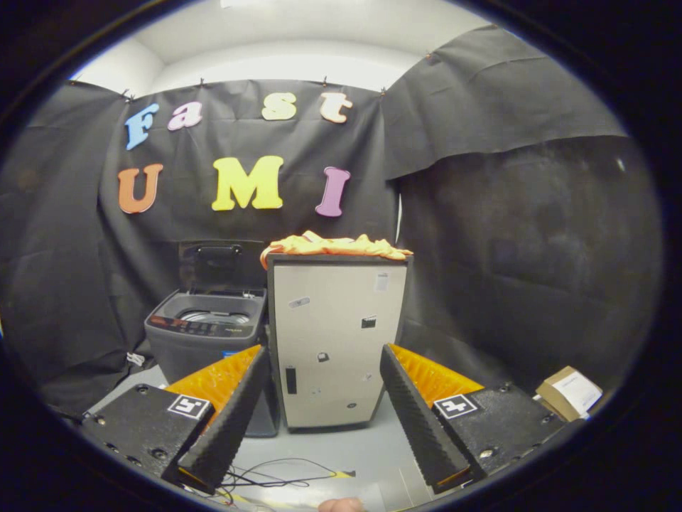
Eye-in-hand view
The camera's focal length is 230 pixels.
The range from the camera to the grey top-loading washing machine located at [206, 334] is 51.9 centimetres.
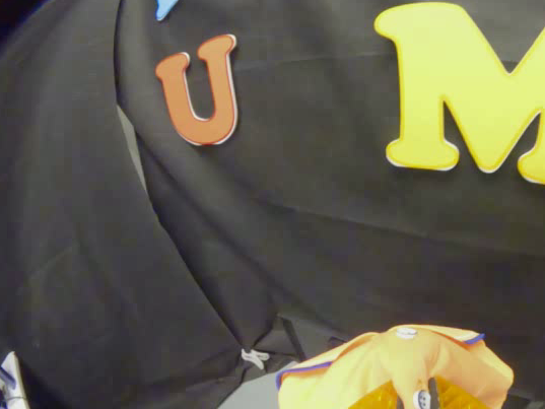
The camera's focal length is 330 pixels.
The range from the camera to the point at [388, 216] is 58.4 centimetres.
